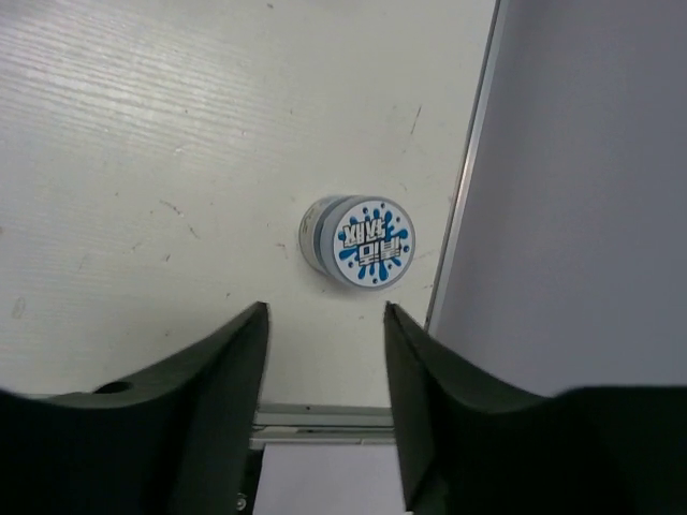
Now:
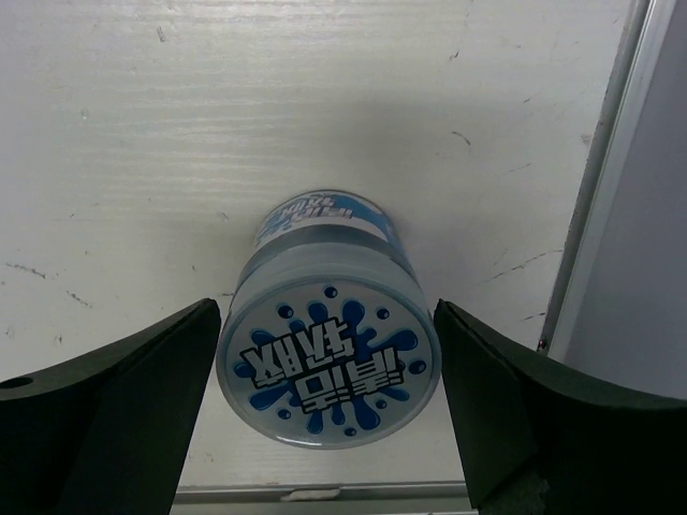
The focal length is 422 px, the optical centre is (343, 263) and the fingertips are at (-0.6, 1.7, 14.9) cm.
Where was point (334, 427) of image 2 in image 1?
[369, 276]
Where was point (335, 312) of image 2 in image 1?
[382, 215]
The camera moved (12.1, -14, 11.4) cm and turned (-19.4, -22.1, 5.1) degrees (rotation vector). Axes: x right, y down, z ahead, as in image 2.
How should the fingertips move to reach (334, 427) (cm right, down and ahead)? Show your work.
In image 1: (369, 276)
Lens distortion: small
With the camera's turn undone = (369, 276) rotated by (19.4, 22.1, -5.1) degrees = (547, 109)
Shift in y = 109 − 427 = -318 px
Pixels from centre = 109 − 263 = -154 px
Depth = (focal length × move down − pixels from centre × move ahead) ÷ shift = (422 × (-14) − (-154) × 11.4) ÷ (-318) = (-5908 − (-1755.6)) ÷ (-318) = -4152.4 ÷ (-318) = 13.1 cm
Right of the camera = (x − centre x) × depth ÷ focal length = (334 − 343) × 13.1 ÷ 422 = -0.3 cm
Down from the camera = (y − centre y) × depth ÷ focal length = (427 − 263) × 13.1 ÷ 422 = 5.1 cm
From the fingertips = (right, down, depth) − fingertips = (-0.3, 5.1, 13.1) − (-0.6, 1.7, 14.9) = (0.3, 3.4, -1.8) cm
Between the fingers? maybe
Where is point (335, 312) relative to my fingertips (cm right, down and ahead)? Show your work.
In image 1: (382, 215)
Lens distortion: small
With the camera's turn undone = (382, 215) rotated by (19.4, 22.1, -5.1) degrees = (565, 26)
Shift in y = 26 − 312 = -286 px
Pixels from centre = 26 − 263 = -237 px
Depth = (focal length × move down − pixels from centre × move ahead) ÷ shift = (422 × (-14) − (-237) × 11.4) ÷ (-286) = (-5908 − (-2701.8)) ÷ (-286) = -3206.2 ÷ (-286) = 11.2 cm
Right of the camera = (x − centre x) × depth ÷ focal length = (335 − 343) × 11.2 ÷ 422 = -0.2 cm
Down from the camera = (y − centre y) × depth ÷ focal length = (312 − 263) × 11.2 ÷ 422 = 1.3 cm
From the fingertips = (right, down, depth) − fingertips = (-0.2, 1.3, 11.2) − (-0.6, 1.7, 14.9) = (0.4, -0.4, -3.7) cm
Between the fingers? no
